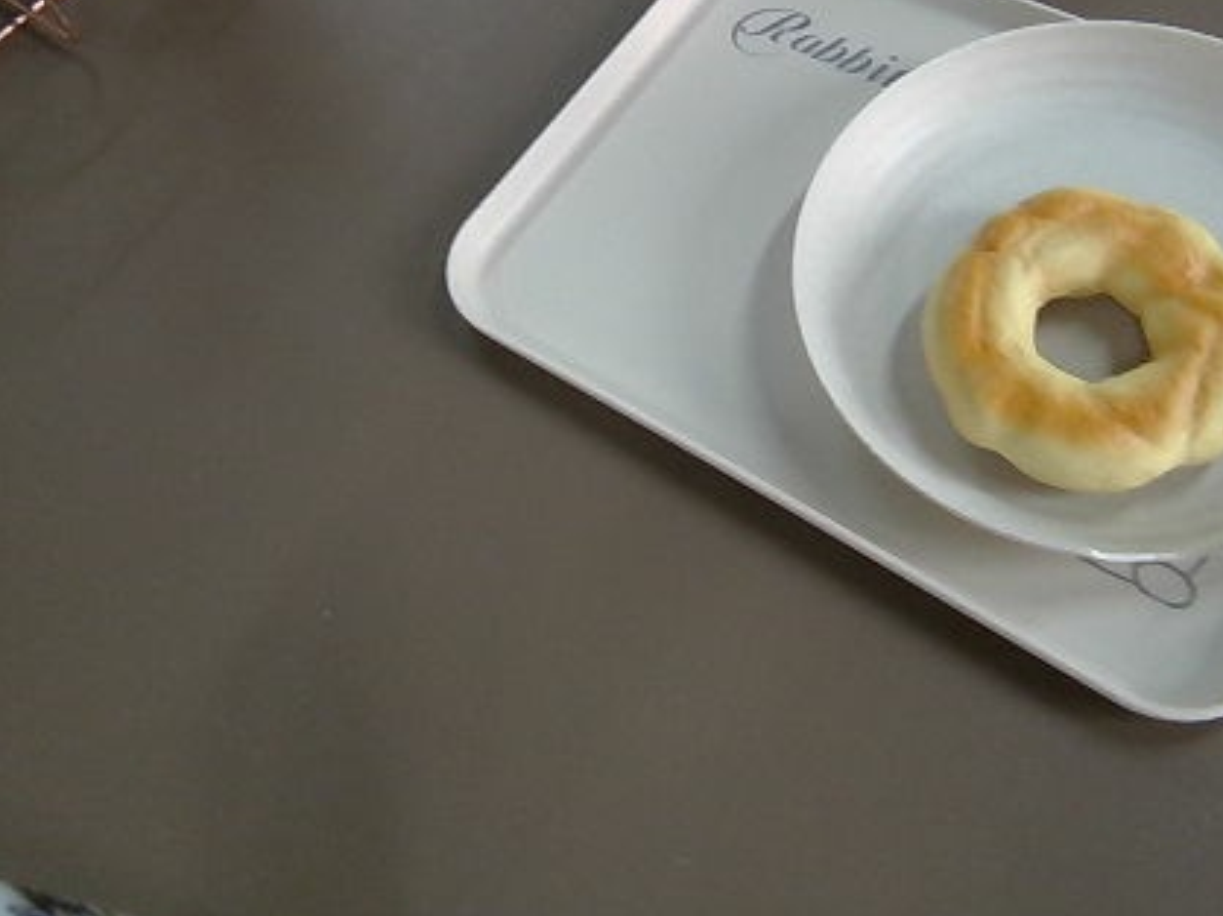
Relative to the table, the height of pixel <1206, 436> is 2.8 centimeters.
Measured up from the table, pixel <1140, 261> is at 3.0 centimeters.
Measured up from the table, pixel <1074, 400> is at 3.3 centimeters.
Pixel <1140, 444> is 3.1 centimeters above the table.
